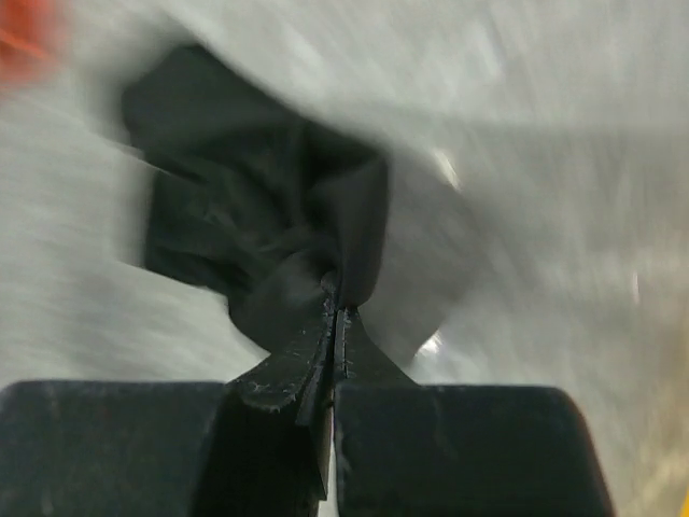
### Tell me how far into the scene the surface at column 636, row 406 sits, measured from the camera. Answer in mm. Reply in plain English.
The distance between the camera and the surface at column 636, row 406 comes out to 279 millimetres.

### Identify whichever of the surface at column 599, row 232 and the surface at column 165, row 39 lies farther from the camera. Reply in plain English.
Of the surface at column 599, row 232 and the surface at column 165, row 39, the one with the larger depth is the surface at column 165, row 39.

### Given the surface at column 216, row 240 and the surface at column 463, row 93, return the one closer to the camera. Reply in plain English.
For the surface at column 216, row 240 versus the surface at column 463, row 93, closer to the camera is the surface at column 463, row 93.

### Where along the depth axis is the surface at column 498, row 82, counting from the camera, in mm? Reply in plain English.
The camera is separated from the surface at column 498, row 82 by 306 millimetres.

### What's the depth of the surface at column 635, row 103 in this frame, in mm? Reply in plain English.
From the lens, the surface at column 635, row 103 is about 271 millimetres away.

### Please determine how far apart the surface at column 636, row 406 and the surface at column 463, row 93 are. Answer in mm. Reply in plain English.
A straight line from the surface at column 636, row 406 to the surface at column 463, row 93 would be 250 millimetres long.

